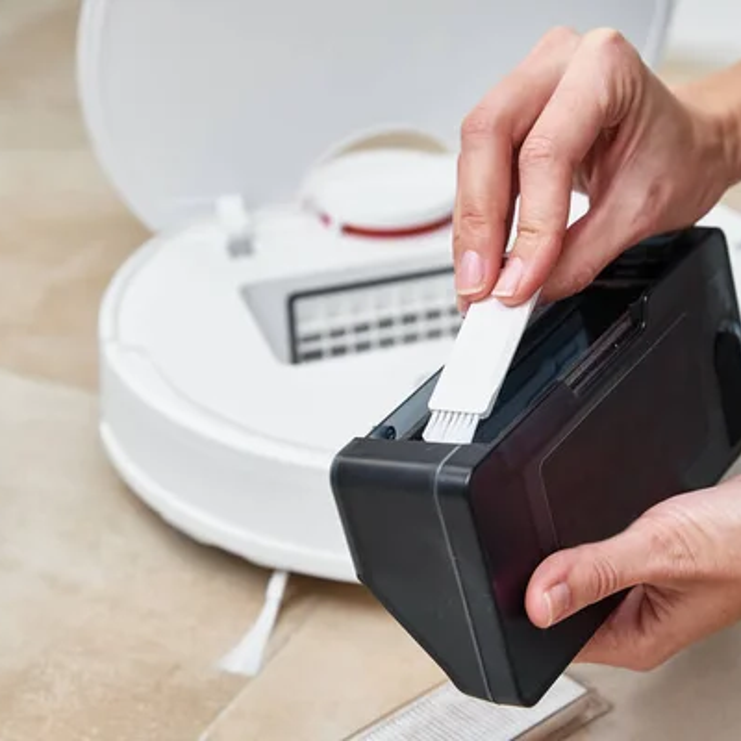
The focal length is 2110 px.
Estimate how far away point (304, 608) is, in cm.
83.0
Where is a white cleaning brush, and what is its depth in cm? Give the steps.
Location: (477, 369)
Opposite edges: (439, 441), (538, 291)
Size in pixels = √((538 − 439)² + (441 − 291)²) = 180 px
Real size ≈ 5.5 cm
Depth = focal length × real size / size in pixels = 2110 × 5.5 / 180 = 64.5 cm
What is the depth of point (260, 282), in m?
0.945
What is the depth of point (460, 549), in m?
0.612
